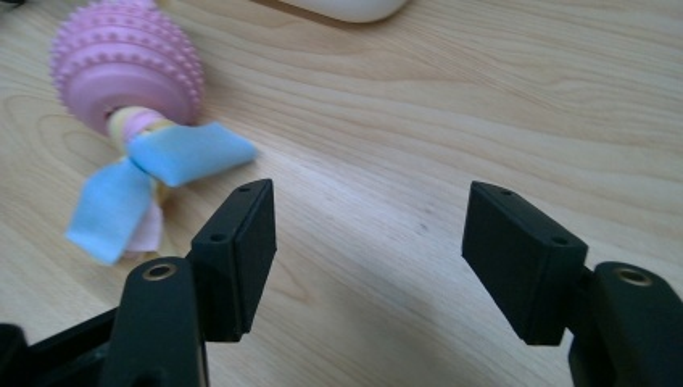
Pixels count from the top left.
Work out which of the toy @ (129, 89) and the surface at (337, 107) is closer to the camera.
Going with the toy @ (129, 89).
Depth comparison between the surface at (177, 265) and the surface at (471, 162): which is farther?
The farther one is the surface at (471, 162).
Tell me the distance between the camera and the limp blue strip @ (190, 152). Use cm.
It's about 13.4 centimetres away.
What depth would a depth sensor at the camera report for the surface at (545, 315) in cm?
About 7.1 centimetres from the camera.
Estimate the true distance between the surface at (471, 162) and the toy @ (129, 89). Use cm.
approx 14.4 centimetres
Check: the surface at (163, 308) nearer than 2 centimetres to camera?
No.
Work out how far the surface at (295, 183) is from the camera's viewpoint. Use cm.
15.5 centimetres, roughly.
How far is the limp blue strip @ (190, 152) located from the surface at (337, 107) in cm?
About 7.4 centimetres apart.
